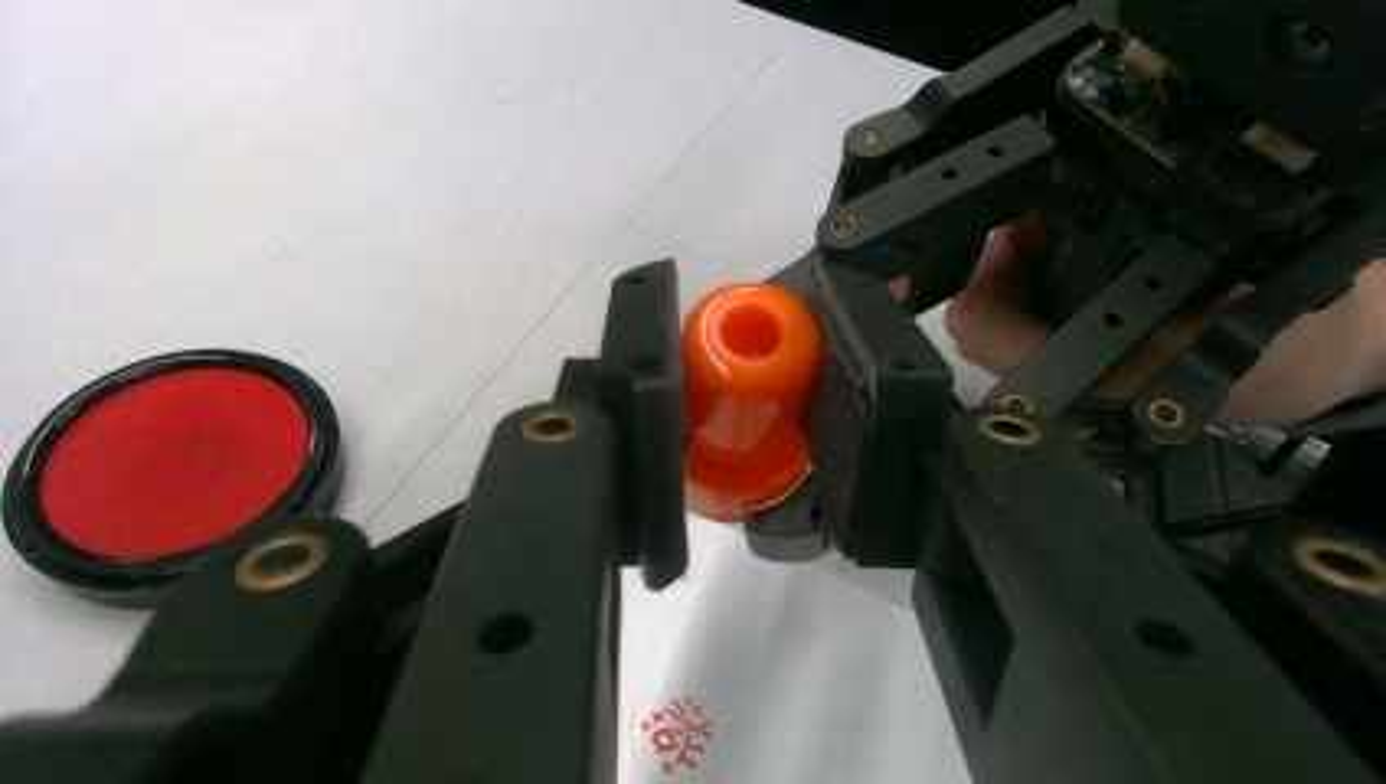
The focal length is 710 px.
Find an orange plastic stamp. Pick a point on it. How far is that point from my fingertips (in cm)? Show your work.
Where the fingertips would meet: at (724, 361), depth ~ 10.8 cm
Orange plastic stamp: at (746, 400), depth ~ 9.7 cm
Forward = object depth - fingertip depth = 9.7 - 10.8 = -1.1 cm
Right of the fingertips ~ 0.3 cm
Down from the fingertips ~ 0.6 cm
Straight-line distance = sqrt(forward**2 + right**2 + down**2) = sqrt((-1.1)**2 + 0.3**2 + 0.6**2) = 1.3 cm
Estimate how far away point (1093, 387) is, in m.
0.118
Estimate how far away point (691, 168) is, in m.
0.312
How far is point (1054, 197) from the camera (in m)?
0.142
